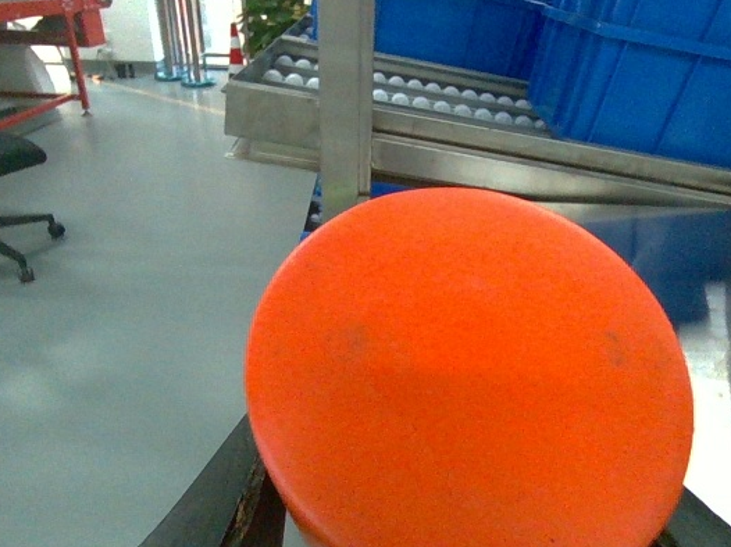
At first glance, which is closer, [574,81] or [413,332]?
[413,332]

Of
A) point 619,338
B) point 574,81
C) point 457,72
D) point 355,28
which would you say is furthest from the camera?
point 457,72

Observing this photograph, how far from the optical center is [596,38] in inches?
29.63

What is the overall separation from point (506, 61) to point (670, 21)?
508mm

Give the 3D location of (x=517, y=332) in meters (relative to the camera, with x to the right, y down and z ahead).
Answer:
(0.017, 0.007, 0.062)

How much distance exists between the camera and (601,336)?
6.2 centimetres

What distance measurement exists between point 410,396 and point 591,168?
2.594ft

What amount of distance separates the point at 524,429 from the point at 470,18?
124.2 cm

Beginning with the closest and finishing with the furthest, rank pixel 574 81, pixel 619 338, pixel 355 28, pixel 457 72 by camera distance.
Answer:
pixel 619 338
pixel 355 28
pixel 574 81
pixel 457 72

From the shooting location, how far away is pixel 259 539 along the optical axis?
7.3 centimetres

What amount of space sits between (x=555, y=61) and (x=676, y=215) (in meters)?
0.36

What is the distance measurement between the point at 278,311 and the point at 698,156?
2.983 ft

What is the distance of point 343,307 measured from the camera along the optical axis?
63 mm

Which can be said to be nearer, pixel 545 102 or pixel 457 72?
pixel 545 102

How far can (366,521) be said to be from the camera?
59 mm

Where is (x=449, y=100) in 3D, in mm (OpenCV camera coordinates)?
(156, -324, 1050)

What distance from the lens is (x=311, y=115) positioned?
744mm

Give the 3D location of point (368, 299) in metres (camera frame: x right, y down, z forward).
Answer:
(0.000, 0.003, 0.063)

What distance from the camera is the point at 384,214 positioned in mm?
66

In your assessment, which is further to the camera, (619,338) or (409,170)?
(409,170)

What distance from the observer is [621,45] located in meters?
0.74

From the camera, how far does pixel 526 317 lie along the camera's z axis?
0.06 meters
